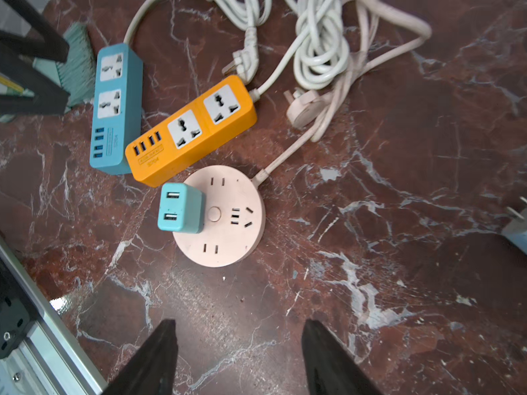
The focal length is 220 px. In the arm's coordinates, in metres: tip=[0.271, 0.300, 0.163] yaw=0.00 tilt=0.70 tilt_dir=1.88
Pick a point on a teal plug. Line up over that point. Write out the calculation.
Teal plug: at (180, 217)
Spot straight below the gripper: (275, 281)
Error right in the image ≈ -0.072 m
Error up in the image ≈ 0.055 m
Image right, in the arm's axes = (cos(yaw), sin(yaw)) = (cos(0.00), sin(0.00)) = (1.000, 0.000)
Image up, in the arm's axes = (-sin(yaw), cos(yaw)) = (0.000, 1.000)
Move = error right * image right + error up * image up = -0.072 * (1.000, 0.000) + 0.055 * (0.000, 1.000) = (-0.072, 0.055) m
New position = tip + move = (0.271, 0.300) + (-0.072, 0.055) = (0.199, 0.355) m
Distance to move = sqrt((-0.072)^2 + 0.055^2) = 0.091 m
Lined up to begin with (within 0.02 m)? 0.091 >= 0.02, so no
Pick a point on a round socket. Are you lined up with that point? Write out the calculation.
Round socket: at (229, 236)
Spot straight below the gripper: (275, 281)
Error right in the image ≈ -0.042 m
Error up in the image ≈ 0.042 m
Image right, in the arm's axes = (cos(yaw), sin(yaw)) = (cos(0.00), sin(0.00)) = (1.000, 0.000)
Image up, in the arm's axes = (-sin(yaw), cos(yaw)) = (0.000, 1.000)
Move = error right * image right + error up * image up = -0.042 * (1.000, 0.000) + 0.042 * (0.000, 1.000) = (-0.042, 0.042) m
New position = tip + move = (0.271, 0.300) + (-0.042, 0.042) = (0.229, 0.342) m
Distance to move = sqrt((-0.042)^2 + 0.042^2) = 0.059 m
Lined up (within 0.02 m)? 0.059 >= 0.02, so no
